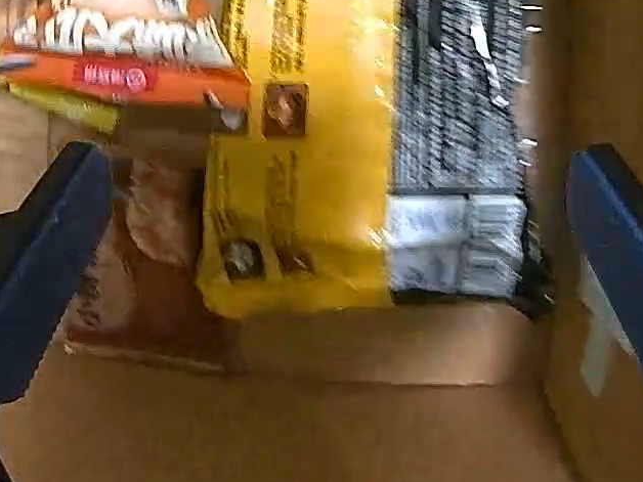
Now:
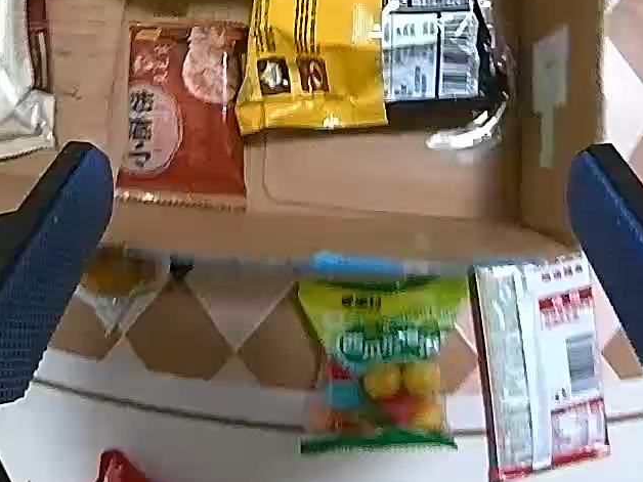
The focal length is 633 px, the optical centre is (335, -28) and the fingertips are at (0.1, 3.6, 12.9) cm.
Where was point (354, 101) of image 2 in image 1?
[351, 283]
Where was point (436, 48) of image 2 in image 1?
[463, 241]
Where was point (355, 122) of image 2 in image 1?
[352, 304]
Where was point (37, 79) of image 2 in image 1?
out of view
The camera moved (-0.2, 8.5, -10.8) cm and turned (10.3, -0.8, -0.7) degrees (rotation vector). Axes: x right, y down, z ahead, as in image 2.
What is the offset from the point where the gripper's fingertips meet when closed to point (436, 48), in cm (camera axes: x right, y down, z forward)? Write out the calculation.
Match in image 1: (463, 241)
Lens distortion: large, but it mostly cancels out here
With the camera's turn undone = (463, 241) rotated by (-10.3, 0.8, 0.7) degrees = (481, 391)
Disparity in y = 391 - 48 = 343 px
Pixels from centre = 391 - (-28) = 419 px
Depth = (focal length * move down - pixels from centre * move ahead) / disparity = (633 * 8.5 - 419 * (-10.8)) / 343 = (5380.5 - (-4525.2)) / 343 = 9905.7 / 343 = 28.9 cm
Right of the camera = (x - centre x) * depth / focal length = (436 - 335) * 28.9 / 633 = 4.6 cm
Down from the camera = (y - centre y) * depth / focal length = (48 - (-28)) * 28.9 / 633 = 3.5 cm
Offset = (right, down, depth) - fingertips = (4.6, 3.5, 28.9) - (0.1, 3.6, 12.9) = (4.5, -0.1, 16.0) cm
Between the fingers? no
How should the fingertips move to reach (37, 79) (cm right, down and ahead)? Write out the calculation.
Match in image 1: out of view, so can't triangulate
Estimated depth ~ 31.3 cm
Right of the camera ~ -16.2 cm
Down from the camera ~ 5.8 cm
Offset = (right, down, depth) - fingertips = (-16.2, 5.8, 31.3) - (0.1, 3.6, 12.9) = (-16.3, 2.2, 18.4) cm
Between the fingers? no
